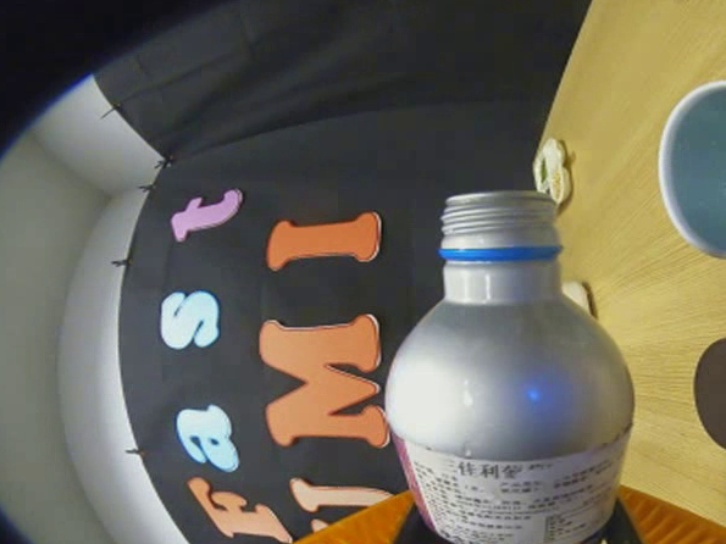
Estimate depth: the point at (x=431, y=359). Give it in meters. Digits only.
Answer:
0.083
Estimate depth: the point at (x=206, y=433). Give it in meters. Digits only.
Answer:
0.754
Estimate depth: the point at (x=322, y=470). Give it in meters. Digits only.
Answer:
0.686
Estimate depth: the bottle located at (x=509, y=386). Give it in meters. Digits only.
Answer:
0.070
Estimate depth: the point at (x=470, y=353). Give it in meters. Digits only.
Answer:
0.078
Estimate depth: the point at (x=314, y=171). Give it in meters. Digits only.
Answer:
0.771
